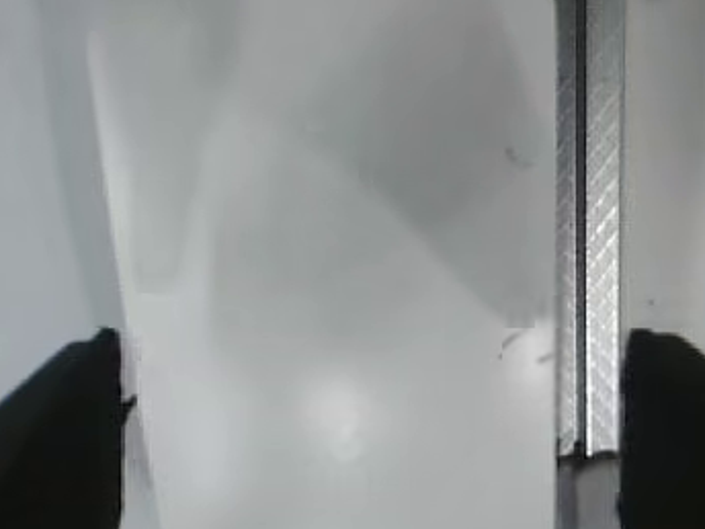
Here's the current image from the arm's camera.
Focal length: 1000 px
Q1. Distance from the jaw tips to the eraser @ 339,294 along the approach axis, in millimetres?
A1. The approach depth from the fingertips to the eraser @ 339,294 is about 19 millimetres.

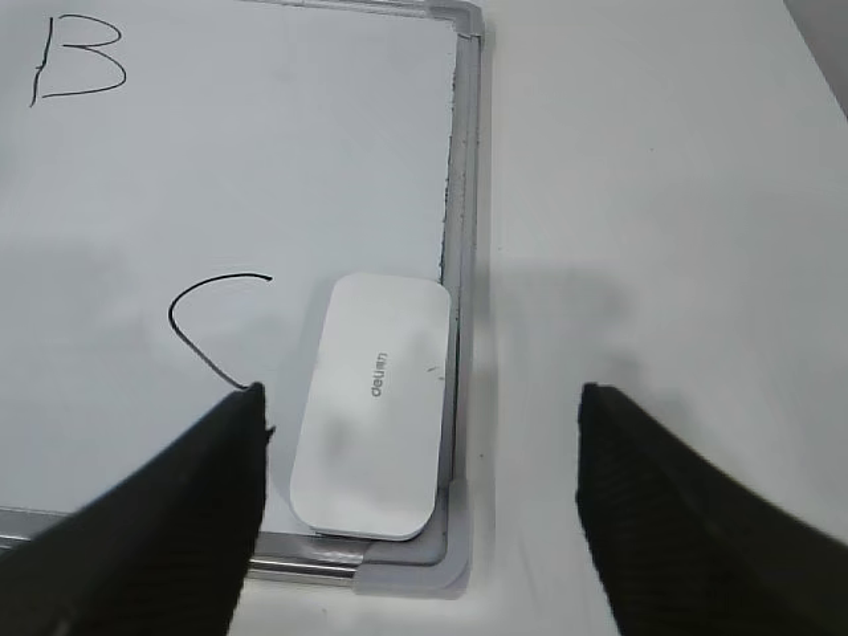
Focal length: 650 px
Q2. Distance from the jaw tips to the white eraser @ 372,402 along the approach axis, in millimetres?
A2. The approach depth from the fingertips to the white eraser @ 372,402 is about 144 millimetres.

